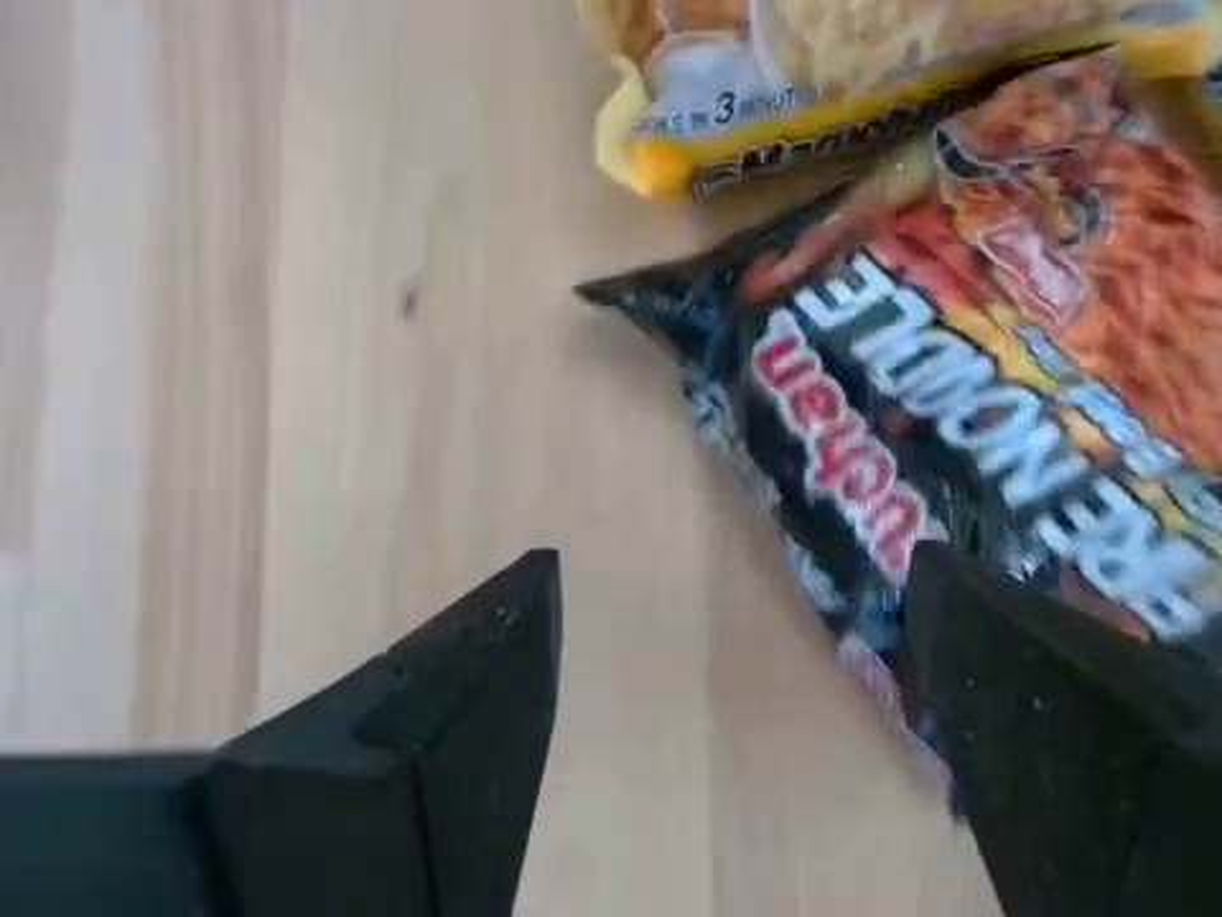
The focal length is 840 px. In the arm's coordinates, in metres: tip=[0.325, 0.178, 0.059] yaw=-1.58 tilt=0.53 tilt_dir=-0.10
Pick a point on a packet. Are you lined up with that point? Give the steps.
Packet: pixel (1060, 360)
Where the gripper would land: (686, 603)
Gap right in the picture ≈ 0.065 m
Gap up in the picture ≈ 0.044 m
Picture right, in the arm's axes = (cos(yaw), sin(yaw)) = (cos(-1.58), sin(-1.58)) = (-0.009, -1.000)
Picture up, in the arm's axes = (-sin(yaw), cos(yaw)) = (1.000, -0.009)
Move = gap right × picture right + gap up × picture up = 0.065 × (-0.009, -1.000) + 0.044 × (1.000, -0.009) = (0.043, -0.065) m
Goal = tip + move = (0.325, 0.178) + (0.043, -0.065) = (0.368, 0.113) m
Length of the move = √(0.043² + (-0.065)²) = 0.078 m
Lined up (within 0.02 m)? 0.078 ≥ 0.02, so no
